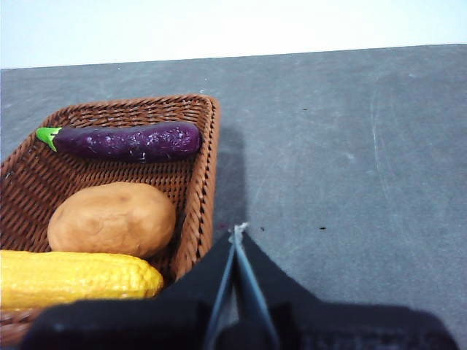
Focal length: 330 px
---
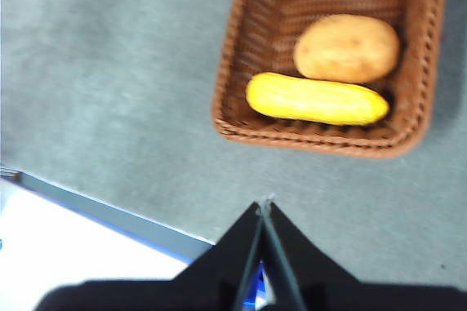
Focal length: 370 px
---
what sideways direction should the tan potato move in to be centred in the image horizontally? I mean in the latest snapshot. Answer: left
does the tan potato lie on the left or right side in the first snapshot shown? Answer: left
